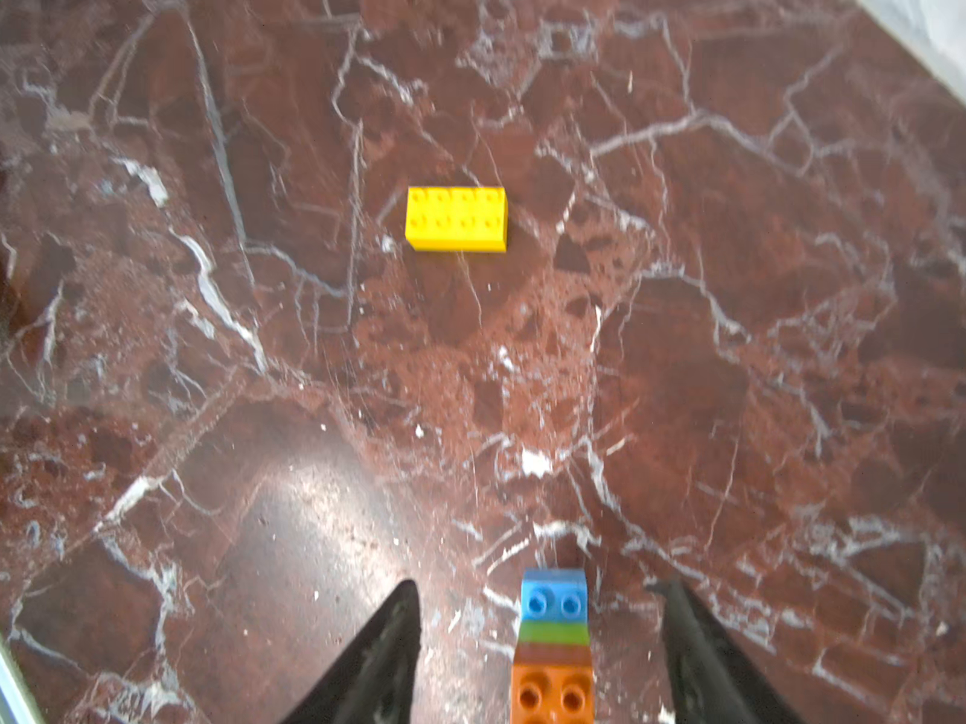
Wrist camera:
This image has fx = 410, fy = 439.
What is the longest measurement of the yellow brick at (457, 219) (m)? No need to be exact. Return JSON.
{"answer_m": 0.07}

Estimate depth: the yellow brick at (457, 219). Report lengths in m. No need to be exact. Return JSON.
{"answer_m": 0.26}

